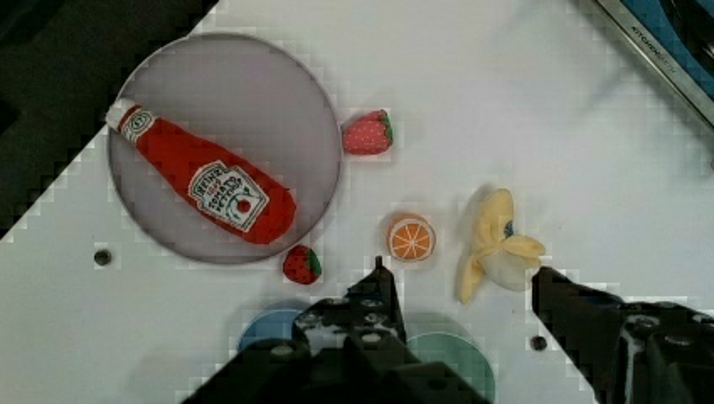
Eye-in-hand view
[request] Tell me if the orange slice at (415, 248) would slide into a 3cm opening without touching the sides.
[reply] No
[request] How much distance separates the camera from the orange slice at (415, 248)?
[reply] Around 54.9cm
